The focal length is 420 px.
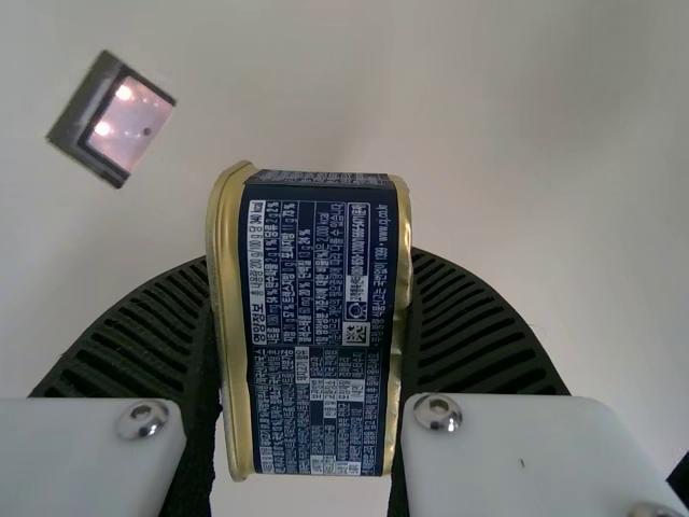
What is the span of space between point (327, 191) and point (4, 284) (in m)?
0.24

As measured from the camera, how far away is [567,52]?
228 mm

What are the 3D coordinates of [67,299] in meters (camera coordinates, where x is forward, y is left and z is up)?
(0.238, 0.158, -0.027)

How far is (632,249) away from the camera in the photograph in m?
0.24

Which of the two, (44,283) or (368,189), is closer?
(368,189)

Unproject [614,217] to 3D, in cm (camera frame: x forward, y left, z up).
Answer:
(23.5, -15.2, 2.0)

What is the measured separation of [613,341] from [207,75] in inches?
10.80

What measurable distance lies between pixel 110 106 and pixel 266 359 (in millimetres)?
200

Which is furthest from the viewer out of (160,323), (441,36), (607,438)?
(441,36)

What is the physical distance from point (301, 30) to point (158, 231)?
13.6 cm

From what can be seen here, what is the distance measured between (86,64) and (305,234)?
21.4 centimetres

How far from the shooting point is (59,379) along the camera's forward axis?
3.14 inches

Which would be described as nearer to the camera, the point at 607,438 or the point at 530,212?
the point at 607,438

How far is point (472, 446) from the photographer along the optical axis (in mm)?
61

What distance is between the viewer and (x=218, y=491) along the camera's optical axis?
0.804ft

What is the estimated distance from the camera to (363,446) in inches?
4.46

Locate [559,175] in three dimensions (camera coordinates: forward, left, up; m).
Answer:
(0.233, -0.120, 0.043)

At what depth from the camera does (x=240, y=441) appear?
0.362 feet

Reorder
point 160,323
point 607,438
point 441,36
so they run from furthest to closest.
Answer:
1. point 441,36
2. point 160,323
3. point 607,438

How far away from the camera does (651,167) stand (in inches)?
9.16

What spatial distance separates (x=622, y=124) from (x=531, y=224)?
0.07 m

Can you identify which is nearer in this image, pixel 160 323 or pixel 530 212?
pixel 160 323

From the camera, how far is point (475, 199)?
23.4 centimetres
